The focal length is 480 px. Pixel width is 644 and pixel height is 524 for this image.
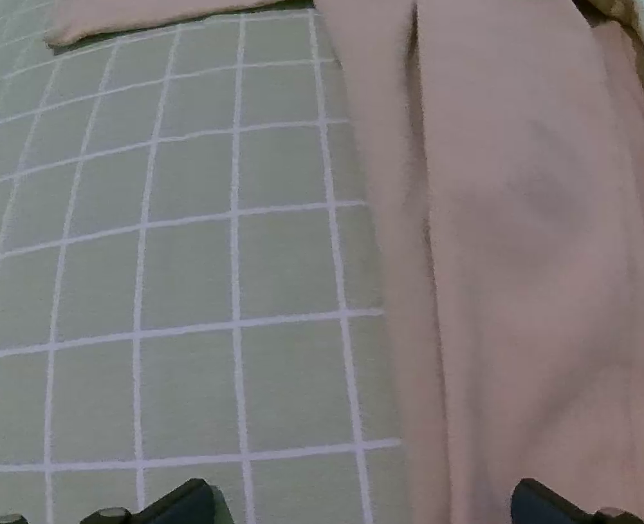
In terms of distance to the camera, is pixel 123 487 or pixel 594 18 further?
pixel 594 18

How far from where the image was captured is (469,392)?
0.14 metres

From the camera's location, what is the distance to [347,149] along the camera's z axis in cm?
20.4

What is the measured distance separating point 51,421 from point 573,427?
191 mm

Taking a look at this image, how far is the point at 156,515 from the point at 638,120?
0.950ft

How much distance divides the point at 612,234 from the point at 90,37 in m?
0.31

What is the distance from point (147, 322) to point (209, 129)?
0.09 meters

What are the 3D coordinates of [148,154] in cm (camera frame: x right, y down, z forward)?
(-7.9, -5.2, 20.7)

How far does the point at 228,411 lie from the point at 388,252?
0.08m

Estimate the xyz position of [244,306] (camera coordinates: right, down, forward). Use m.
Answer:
(-0.028, 0.016, 0.173)

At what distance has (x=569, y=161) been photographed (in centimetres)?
18.5

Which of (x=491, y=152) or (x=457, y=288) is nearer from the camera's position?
(x=457, y=288)

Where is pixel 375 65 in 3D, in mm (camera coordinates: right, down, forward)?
(24, -98, 221)

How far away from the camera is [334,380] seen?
0.525 ft

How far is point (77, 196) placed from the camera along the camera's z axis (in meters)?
0.20

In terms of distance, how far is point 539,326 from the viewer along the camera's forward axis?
0.501ft

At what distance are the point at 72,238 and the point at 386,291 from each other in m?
0.14

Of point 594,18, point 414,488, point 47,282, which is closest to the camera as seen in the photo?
point 414,488

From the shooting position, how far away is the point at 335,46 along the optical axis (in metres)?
0.23

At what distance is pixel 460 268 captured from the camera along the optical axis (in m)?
0.16

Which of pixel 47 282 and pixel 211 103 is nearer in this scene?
pixel 47 282

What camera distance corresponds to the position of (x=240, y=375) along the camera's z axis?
0.16 metres

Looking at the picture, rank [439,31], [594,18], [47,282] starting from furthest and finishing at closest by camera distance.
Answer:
[594,18]
[439,31]
[47,282]
